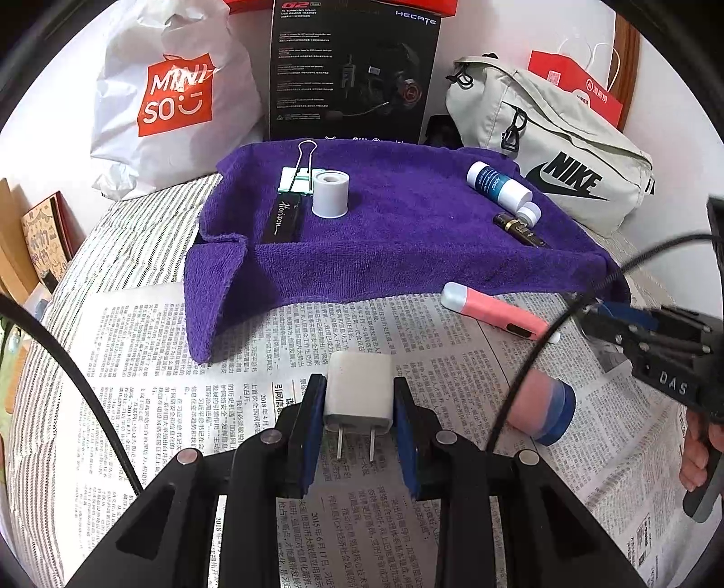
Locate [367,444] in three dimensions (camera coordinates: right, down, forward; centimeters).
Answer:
(0.4, 5.6, 11.0)

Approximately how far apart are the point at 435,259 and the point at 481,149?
277 millimetres

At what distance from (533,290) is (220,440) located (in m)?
0.224

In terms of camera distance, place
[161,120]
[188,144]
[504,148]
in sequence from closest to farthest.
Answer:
[161,120] → [188,144] → [504,148]

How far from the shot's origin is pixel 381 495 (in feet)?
0.314

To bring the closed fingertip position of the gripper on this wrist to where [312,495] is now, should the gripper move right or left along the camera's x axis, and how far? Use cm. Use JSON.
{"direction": "left", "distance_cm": 1.7}

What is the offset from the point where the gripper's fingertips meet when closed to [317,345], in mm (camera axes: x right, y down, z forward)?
(-20, -18, 11)

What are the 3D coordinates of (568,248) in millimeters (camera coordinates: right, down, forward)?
(215, -67, 216)

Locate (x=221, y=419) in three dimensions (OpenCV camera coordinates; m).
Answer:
(-0.062, 0.048, 0.111)

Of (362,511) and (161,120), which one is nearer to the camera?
(362,511)

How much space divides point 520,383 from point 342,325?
0.099 m

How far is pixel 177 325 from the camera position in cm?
13.8

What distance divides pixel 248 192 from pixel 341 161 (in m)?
0.115

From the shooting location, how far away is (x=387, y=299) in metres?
0.166

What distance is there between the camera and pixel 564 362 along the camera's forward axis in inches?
5.75

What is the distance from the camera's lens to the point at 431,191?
0.266m

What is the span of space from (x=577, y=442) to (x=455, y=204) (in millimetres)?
235

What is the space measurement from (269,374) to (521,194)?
0.943ft

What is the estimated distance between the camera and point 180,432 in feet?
0.333

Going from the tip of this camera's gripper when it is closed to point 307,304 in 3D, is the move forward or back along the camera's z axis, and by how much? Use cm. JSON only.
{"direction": "forward", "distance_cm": 2.9}

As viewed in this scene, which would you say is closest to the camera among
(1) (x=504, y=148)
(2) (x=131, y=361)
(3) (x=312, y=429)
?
(3) (x=312, y=429)

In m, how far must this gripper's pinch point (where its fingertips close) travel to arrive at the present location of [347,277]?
0.057

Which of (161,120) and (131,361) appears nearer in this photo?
(131,361)

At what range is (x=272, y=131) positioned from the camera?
0.959ft

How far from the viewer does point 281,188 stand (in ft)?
0.756

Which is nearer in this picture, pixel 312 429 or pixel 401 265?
pixel 312 429

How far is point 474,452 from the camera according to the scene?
0.228ft
